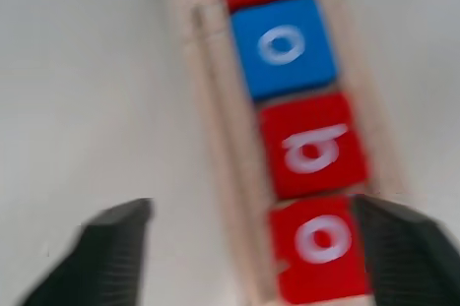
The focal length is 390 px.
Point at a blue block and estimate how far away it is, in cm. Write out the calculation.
Pixel: (283, 45)
Endpoints: (241, 59), (326, 35)
Size in pixels = sqrt((326 - 241)^2 + (59 - 35)^2) = 88 px
Real size ≈ 2.9 cm
Depth = focal length * real size / size in pixels = 390 * 2.9 / 88 = 12.9 cm
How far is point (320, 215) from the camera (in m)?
0.111
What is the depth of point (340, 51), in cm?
13.2
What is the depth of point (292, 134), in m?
0.119
